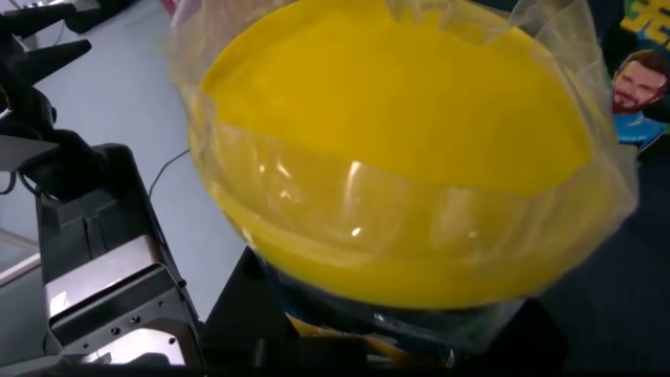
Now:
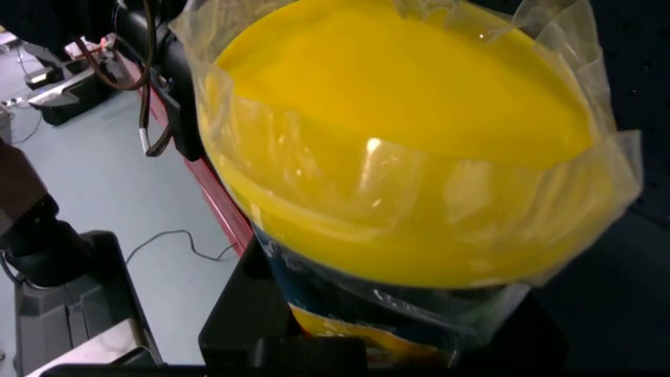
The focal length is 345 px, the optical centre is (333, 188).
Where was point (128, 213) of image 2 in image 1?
[152, 130]
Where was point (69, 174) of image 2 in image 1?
[94, 86]
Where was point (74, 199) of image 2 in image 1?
[100, 112]
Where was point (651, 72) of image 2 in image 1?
out of view
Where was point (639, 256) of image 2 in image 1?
out of view
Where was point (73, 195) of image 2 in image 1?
[99, 108]
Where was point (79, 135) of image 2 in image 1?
[101, 45]
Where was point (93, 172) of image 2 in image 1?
[117, 85]
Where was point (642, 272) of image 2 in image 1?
out of view
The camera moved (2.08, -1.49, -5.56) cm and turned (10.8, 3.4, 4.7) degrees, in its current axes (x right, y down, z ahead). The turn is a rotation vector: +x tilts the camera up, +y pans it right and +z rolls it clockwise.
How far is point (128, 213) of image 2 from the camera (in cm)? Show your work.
Match in image 1: (152, 130)
Lens distortion: small
Corrected for the turn = (152, 130) rotated by (-10.8, -3.4, -4.7) degrees = (125, 211)
Shift in x = 125 − 128 = -3 px, too small to triangulate
Depth ≈ 170.6 cm
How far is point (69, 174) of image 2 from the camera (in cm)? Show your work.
Match in image 1: (94, 86)
Lens distortion: small
Corrected for the turn = (94, 86) rotated by (-10.8, -3.4, -4.7) degrees = (66, 171)
Shift in x = 66 − 69 = -3 px, too small to triangulate
Depth ≈ 202.1 cm
